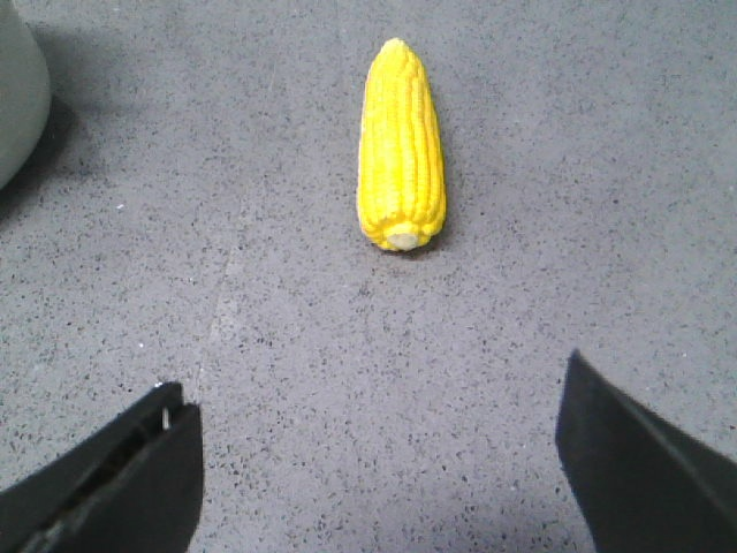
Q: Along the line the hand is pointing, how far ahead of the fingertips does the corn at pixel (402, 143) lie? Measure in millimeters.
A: 234 millimeters
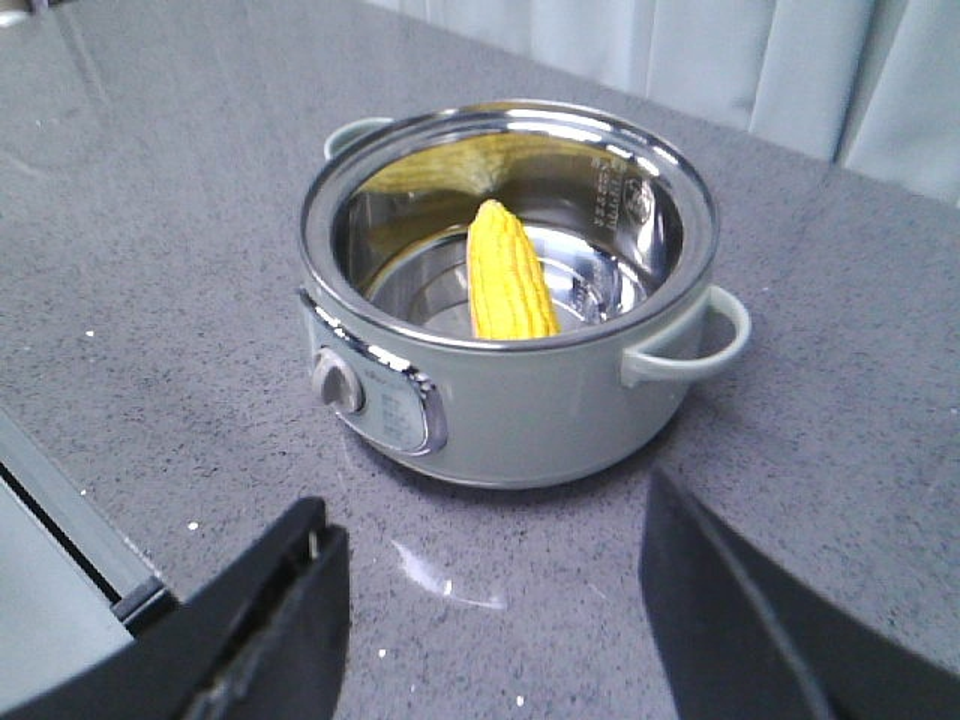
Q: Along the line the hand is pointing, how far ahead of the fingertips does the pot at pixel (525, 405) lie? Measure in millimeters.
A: 231 millimeters
